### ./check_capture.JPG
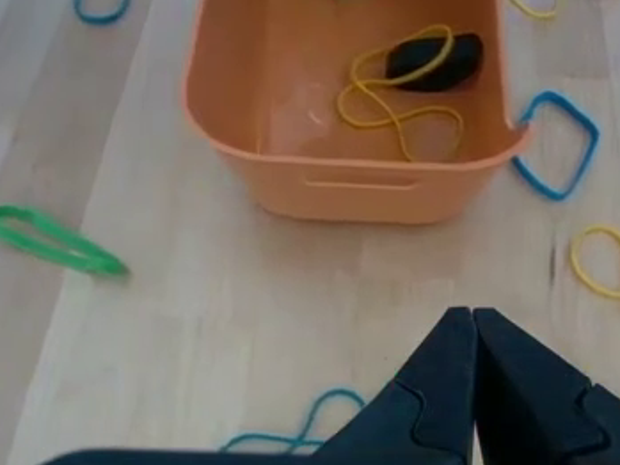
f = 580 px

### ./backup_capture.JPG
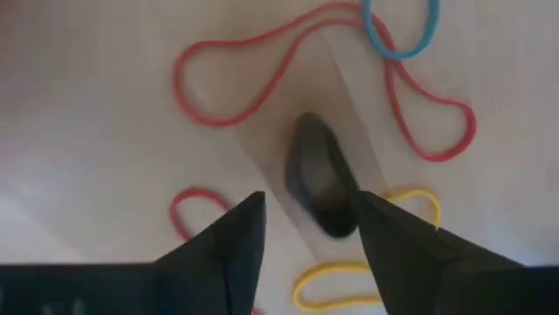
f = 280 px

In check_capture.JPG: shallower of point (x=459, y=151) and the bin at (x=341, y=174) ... bin at (x=341, y=174)
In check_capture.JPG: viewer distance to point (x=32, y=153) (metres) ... 0.32
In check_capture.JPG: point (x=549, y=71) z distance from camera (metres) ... 0.33
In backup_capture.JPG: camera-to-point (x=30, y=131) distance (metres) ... 0.10
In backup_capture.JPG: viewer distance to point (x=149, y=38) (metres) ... 0.09
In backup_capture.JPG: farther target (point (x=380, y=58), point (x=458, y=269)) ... point (x=380, y=58)
